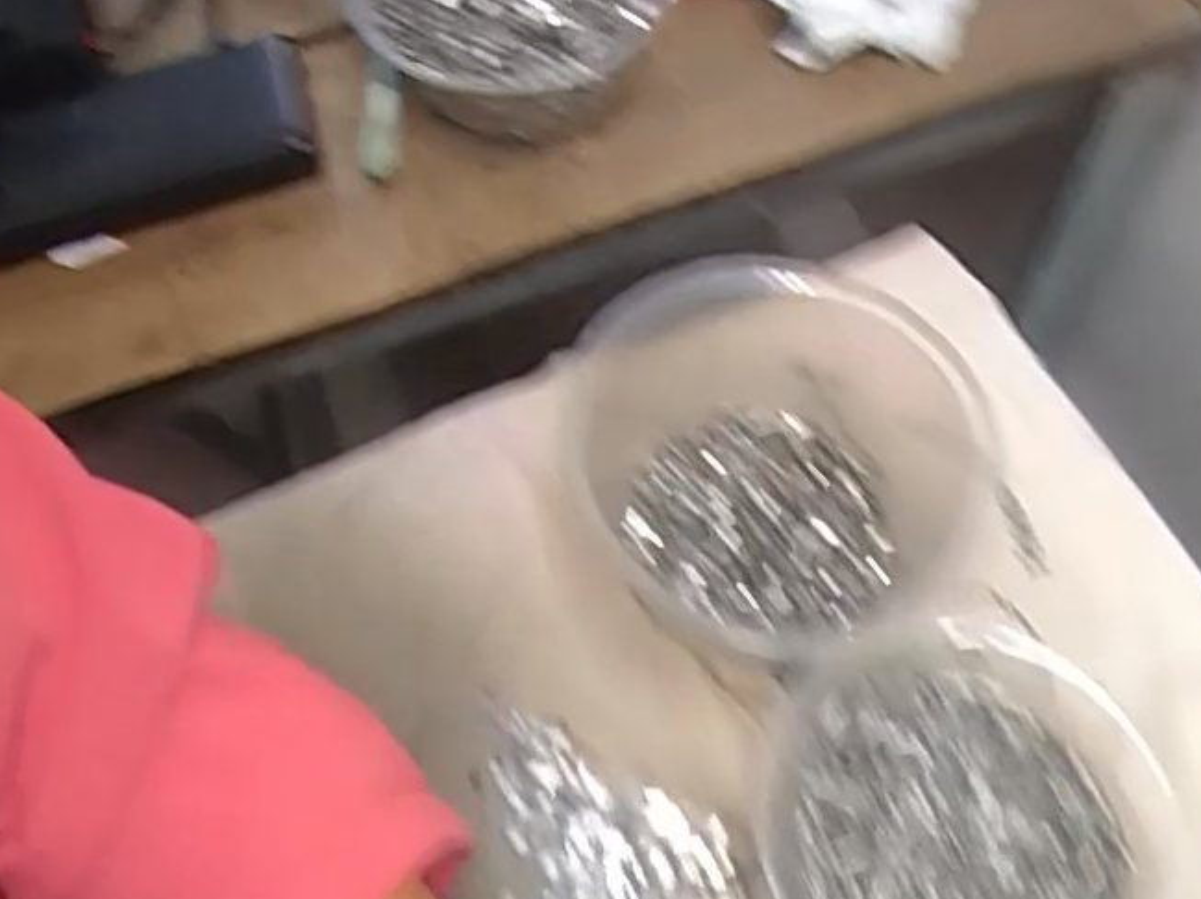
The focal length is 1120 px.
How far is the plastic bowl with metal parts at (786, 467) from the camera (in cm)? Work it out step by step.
Endpoints: (579, 461), (1001, 461)
Physical size: about 15.2 cm
Size in the image = 1001 - 579 = 422 px
Distance = focal length * physical size / size in the image = 1120 * 15.2 / 422 = 40.3 cm
